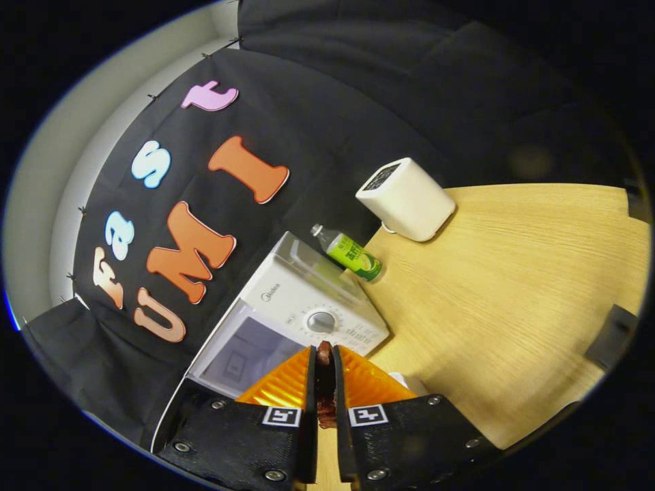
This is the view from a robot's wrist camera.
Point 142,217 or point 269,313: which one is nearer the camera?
point 269,313
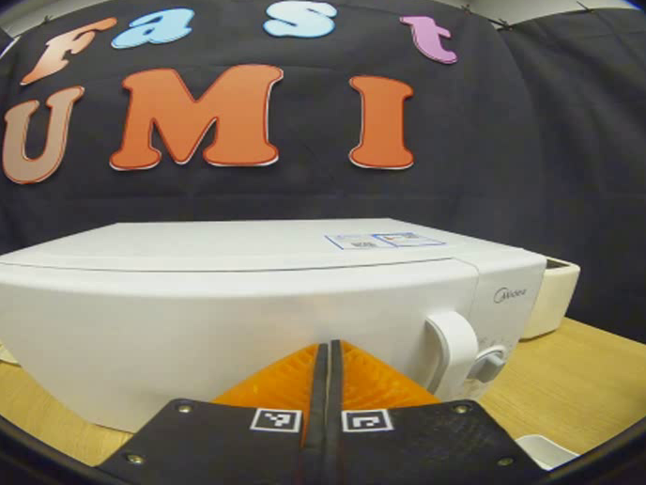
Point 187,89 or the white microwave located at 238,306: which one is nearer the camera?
white microwave located at 238,306
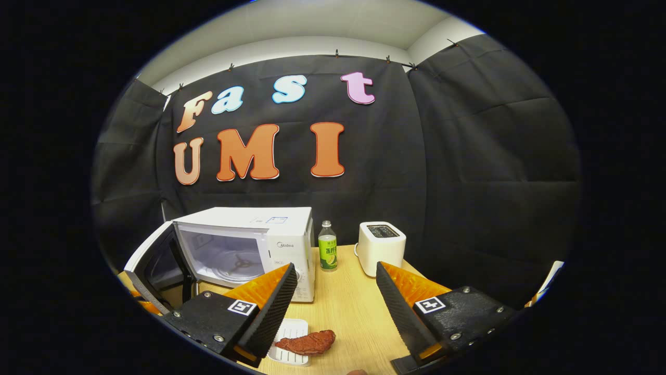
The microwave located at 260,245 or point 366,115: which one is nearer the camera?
microwave located at 260,245
